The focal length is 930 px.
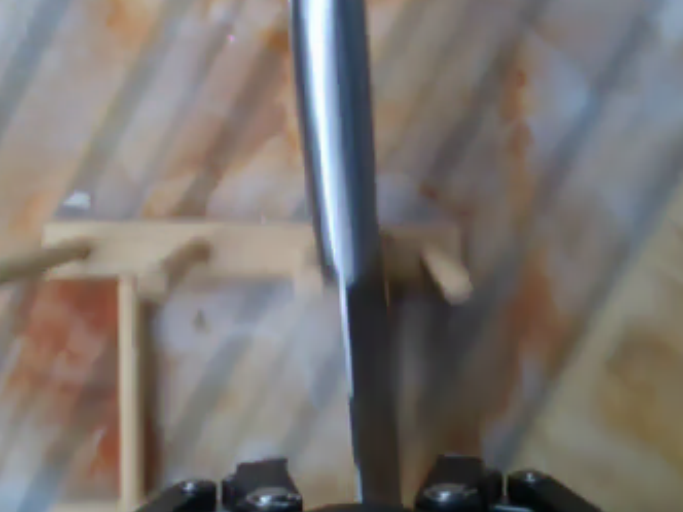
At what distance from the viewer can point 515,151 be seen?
358 millimetres

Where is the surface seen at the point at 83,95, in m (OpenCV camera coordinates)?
(-0.098, -0.061, 0.356)

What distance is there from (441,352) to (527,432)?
0.05 metres

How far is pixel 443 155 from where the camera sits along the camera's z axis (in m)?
0.36

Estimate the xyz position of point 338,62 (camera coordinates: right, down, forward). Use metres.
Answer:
(-0.001, -0.053, 0.252)

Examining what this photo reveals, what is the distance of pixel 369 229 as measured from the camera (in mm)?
273

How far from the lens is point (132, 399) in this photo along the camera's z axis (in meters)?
0.36

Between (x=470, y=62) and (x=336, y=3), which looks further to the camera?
(x=470, y=62)

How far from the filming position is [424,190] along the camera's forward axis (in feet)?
1.18

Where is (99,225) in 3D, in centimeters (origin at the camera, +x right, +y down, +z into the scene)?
(-9.0, -1.2, 34.9)

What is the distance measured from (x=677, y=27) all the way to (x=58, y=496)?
0.30 meters

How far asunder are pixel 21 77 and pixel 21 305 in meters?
0.09

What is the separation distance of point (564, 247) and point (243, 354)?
0.438 ft

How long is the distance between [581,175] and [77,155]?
0.640 ft

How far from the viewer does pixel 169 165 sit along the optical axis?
359 mm

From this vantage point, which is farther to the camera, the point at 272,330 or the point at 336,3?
the point at 272,330

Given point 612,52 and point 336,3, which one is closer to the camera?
point 336,3

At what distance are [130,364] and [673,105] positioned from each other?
23.2cm

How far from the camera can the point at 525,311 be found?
1.203 feet

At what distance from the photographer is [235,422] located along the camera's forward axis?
37.3 centimetres

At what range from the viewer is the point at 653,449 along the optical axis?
35.6 centimetres
